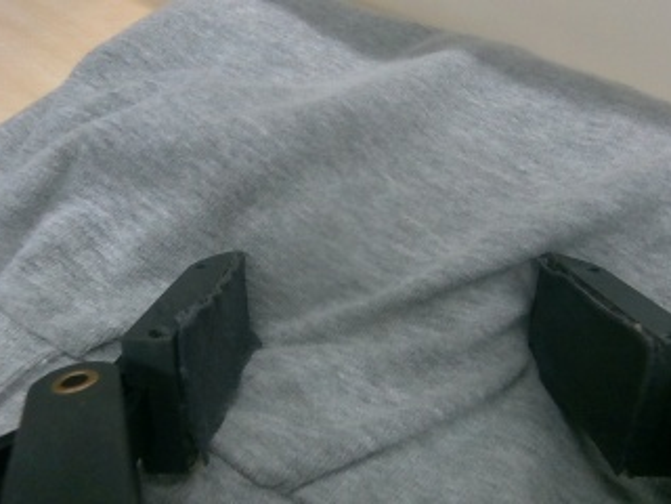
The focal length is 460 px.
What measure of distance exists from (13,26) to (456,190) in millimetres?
169

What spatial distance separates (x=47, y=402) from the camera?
0.202 ft

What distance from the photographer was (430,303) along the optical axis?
0.10 m

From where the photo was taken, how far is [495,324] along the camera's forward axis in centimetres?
9.3

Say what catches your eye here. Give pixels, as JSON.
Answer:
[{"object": "pale wall", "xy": [640, 51]}]

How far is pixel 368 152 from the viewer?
11.8 centimetres

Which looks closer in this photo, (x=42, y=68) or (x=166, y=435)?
(x=166, y=435)

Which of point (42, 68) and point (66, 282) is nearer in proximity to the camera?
point (66, 282)

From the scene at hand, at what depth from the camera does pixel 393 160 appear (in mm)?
118

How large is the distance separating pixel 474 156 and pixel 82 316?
101 millimetres

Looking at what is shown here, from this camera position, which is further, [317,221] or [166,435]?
[317,221]

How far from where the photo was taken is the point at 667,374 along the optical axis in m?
0.06

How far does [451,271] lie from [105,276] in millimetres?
79

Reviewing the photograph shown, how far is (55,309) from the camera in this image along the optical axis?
0.339ft

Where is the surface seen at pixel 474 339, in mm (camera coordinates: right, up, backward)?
(28, -18, -92)

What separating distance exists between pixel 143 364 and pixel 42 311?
5.1 cm

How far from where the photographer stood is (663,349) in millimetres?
64

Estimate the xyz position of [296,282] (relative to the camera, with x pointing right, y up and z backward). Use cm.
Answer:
(-0.8, -0.7, -10.1)
